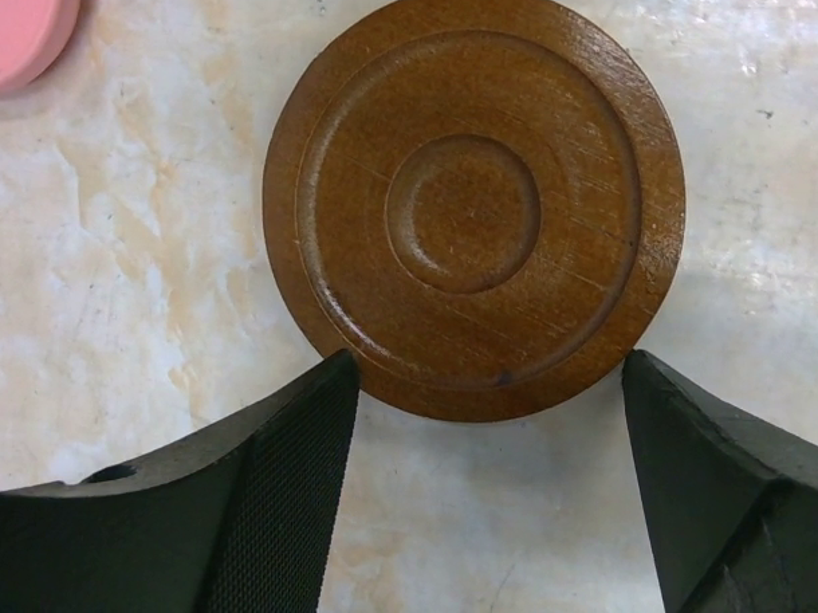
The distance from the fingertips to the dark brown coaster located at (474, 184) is 4.6 cm.
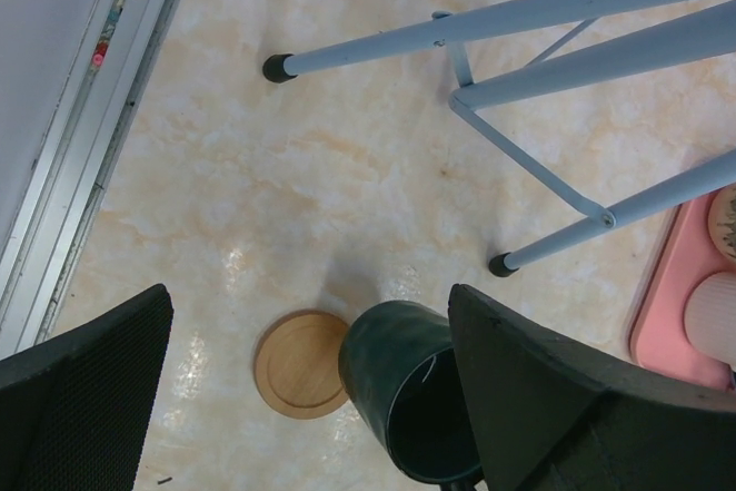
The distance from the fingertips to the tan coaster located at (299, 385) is 25.9 cm.
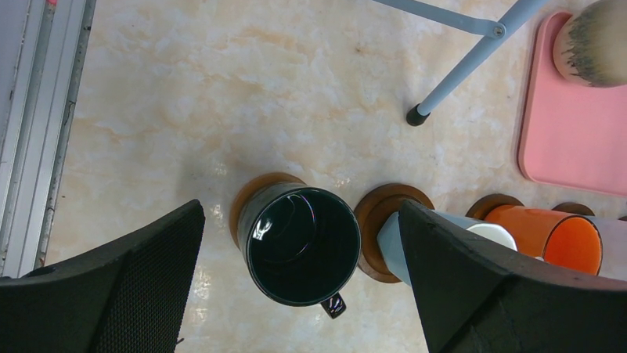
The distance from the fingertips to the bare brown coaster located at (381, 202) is 22.8 cm.
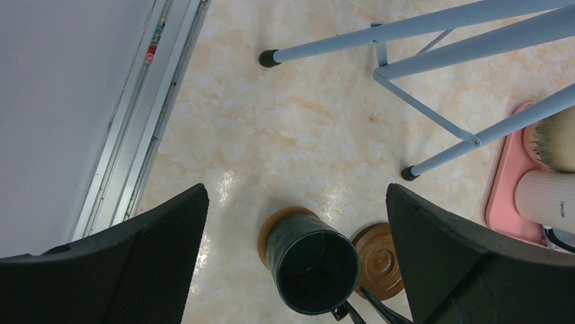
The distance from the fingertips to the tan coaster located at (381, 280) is 34.7 cm.
